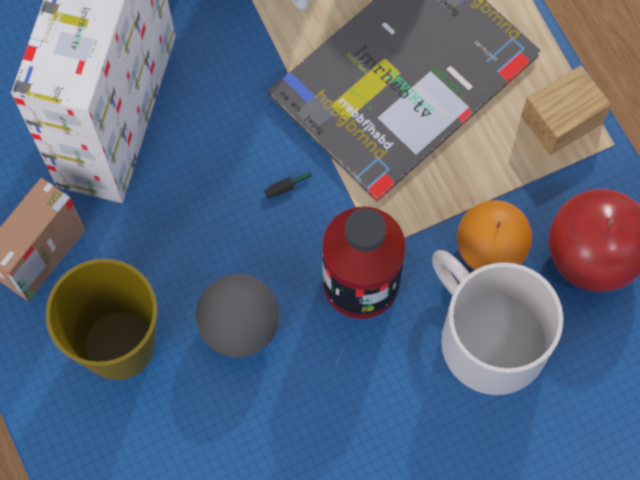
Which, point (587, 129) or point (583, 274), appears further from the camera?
point (587, 129)

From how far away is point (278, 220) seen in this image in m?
1.232

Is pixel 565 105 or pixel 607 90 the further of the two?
pixel 607 90

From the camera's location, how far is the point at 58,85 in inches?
41.73

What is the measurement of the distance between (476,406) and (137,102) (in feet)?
1.213

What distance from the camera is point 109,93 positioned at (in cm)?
110.4

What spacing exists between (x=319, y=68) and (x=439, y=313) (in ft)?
0.778

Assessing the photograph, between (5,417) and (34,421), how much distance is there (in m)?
0.024

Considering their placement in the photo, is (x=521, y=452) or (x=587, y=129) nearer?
(x=521, y=452)

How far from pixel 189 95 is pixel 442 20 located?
0.229 meters

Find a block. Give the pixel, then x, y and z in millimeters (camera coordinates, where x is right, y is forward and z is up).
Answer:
(565, 110), at (204, 1220, 107)

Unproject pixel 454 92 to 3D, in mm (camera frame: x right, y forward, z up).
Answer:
(115, 1257, 126)

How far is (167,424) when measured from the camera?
46.34 inches

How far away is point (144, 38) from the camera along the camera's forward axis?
1174mm

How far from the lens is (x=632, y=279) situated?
1169 millimetres

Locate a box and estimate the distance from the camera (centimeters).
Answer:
[37,238], 114.5 centimeters

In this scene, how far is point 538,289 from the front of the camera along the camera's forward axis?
1154mm

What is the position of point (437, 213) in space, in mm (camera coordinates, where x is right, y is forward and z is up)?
(99, 1233, 22)

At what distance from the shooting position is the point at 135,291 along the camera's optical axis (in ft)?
3.771
